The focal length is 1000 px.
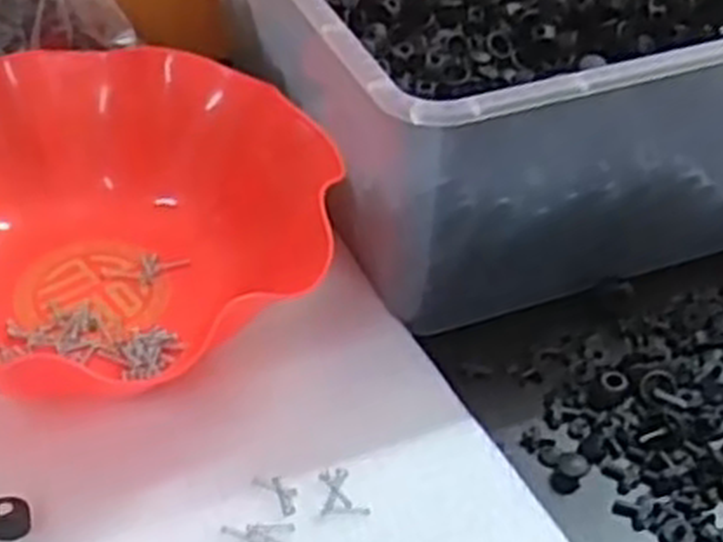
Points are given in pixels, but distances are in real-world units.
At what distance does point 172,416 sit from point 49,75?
7.81 inches

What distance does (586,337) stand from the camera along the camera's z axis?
48.0 cm

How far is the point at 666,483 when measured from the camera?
42.0 centimetres

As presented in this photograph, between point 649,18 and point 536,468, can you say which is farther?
point 649,18

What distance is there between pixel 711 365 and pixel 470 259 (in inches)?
4.81

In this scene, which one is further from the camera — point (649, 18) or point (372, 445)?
point (649, 18)

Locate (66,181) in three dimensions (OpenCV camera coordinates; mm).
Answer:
(-150, -45, 508)

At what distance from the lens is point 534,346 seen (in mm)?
475

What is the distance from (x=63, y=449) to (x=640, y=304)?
278 millimetres

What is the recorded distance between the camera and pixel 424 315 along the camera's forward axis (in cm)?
46.8

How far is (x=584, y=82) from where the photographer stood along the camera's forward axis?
15.00 inches

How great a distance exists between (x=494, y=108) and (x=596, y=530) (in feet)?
0.561

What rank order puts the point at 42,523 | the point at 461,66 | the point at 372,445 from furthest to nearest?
the point at 461,66, the point at 372,445, the point at 42,523

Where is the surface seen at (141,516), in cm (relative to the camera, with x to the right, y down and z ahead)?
(-8.7, 9.8, 38.5)

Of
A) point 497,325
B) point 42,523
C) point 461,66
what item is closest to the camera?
point 42,523

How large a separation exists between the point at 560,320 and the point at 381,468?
0.130 m

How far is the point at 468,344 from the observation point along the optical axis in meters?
0.471

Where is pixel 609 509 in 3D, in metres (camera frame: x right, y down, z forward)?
(0.100, 0.098, 0.410)

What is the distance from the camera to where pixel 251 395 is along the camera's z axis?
43.2cm

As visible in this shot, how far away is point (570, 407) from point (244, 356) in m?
0.147

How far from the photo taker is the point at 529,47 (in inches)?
23.94

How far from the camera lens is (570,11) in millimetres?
619

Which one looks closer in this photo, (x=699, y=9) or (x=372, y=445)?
(x=372, y=445)
